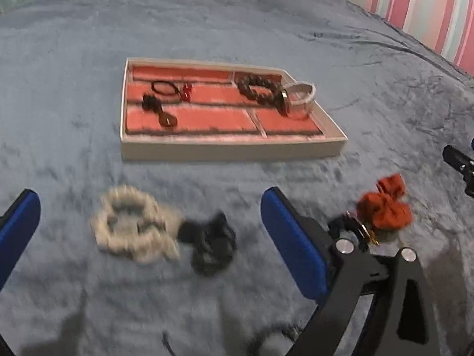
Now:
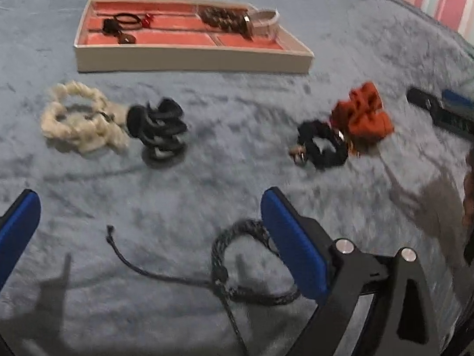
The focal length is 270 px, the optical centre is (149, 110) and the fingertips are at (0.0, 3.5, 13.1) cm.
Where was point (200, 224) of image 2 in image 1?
[241, 327]
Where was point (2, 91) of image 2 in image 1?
[43, 175]
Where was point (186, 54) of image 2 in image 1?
[231, 148]
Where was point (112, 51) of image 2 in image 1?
[159, 146]
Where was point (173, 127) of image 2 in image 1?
[226, 250]
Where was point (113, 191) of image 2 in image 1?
[166, 299]
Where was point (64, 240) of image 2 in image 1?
[124, 343]
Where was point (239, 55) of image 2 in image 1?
[279, 146]
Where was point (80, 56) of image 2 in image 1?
[125, 147]
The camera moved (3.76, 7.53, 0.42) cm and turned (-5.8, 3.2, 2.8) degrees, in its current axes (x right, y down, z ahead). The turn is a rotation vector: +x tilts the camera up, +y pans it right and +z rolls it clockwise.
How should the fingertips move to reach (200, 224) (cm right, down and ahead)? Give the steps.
In image 1: (241, 327)
Lens distortion: too large to triangulate
Estimated depth ≈ 17.3 cm
Right of the camera ≈ 3.6 cm
Down from the camera ≈ 7.9 cm
From the fingertips = (right, down, depth) - fingertips = (3.6, 7.9, 17.3) - (0.0, 3.5, 13.1) = (3.6, 4.4, 4.2) cm
Between the fingers? no
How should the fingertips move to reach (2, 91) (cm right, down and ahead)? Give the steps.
In image 1: (43, 175)
Lens distortion: too large to triangulate
Estimated depth ≈ 28.2 cm
Right of the camera ≈ -17.2 cm
Down from the camera ≈ -2.2 cm
From the fingertips = (right, down, depth) - fingertips = (-17.2, -2.2, 28.2) - (0.0, 3.5, 13.1) = (-17.2, -5.7, 15.1) cm
Between the fingers? no
